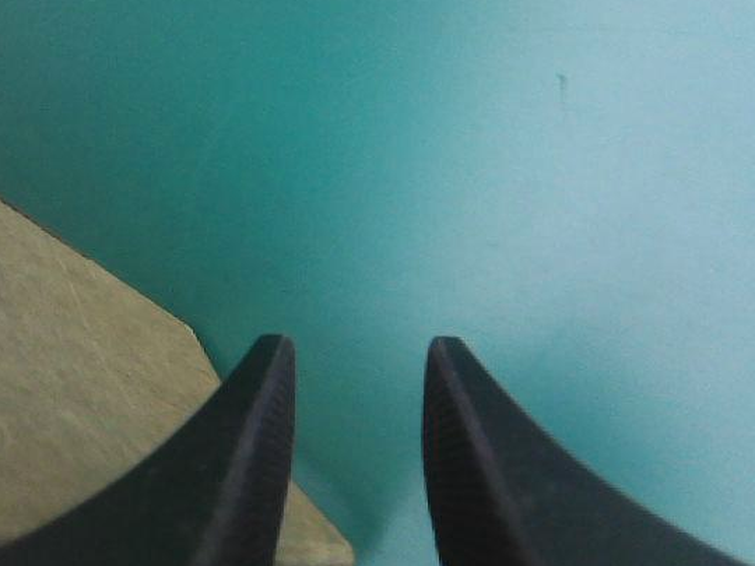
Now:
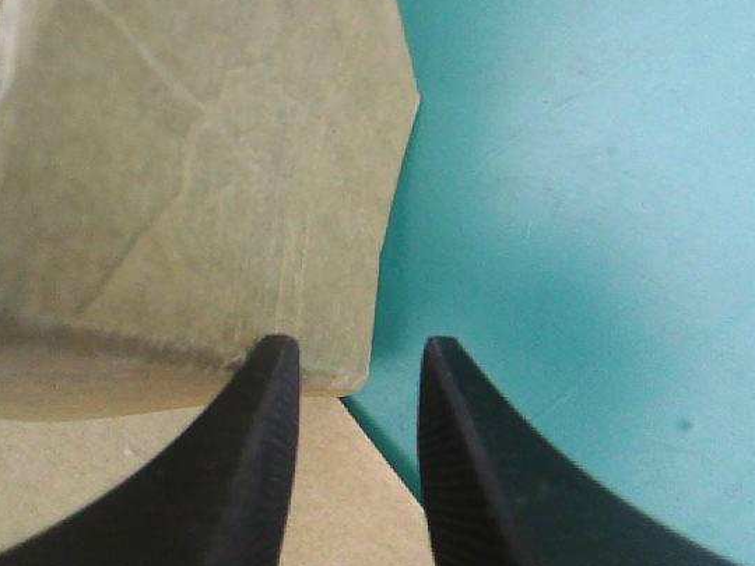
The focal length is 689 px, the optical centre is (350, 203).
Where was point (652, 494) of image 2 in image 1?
out of view
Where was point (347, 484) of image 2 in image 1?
out of view
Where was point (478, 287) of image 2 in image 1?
hidden
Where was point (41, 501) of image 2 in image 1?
out of view
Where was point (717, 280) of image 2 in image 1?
hidden
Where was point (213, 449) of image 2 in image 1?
on the gripper
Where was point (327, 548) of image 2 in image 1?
out of view
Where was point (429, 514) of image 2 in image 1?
on the gripper
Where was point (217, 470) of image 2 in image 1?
on the gripper
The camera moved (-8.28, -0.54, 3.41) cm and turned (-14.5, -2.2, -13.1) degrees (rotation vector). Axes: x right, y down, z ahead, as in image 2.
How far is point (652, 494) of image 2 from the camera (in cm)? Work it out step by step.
Same point in image 1: out of view, so can't triangulate
Depth by eye ≈ 22.0 cm
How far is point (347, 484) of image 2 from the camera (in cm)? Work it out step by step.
Same point in image 1: out of view, so can't triangulate
Depth by eye ≈ 24.5 cm
